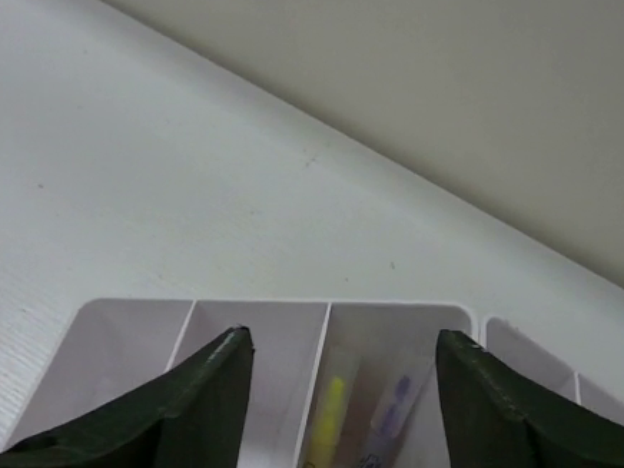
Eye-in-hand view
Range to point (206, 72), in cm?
45.6 centimeters
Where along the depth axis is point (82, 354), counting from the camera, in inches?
9.1 inches
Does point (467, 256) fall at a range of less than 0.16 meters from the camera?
no
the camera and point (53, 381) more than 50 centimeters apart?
no
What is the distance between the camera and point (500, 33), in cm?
33.5 centimeters
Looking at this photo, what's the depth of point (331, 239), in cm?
37.4 centimeters
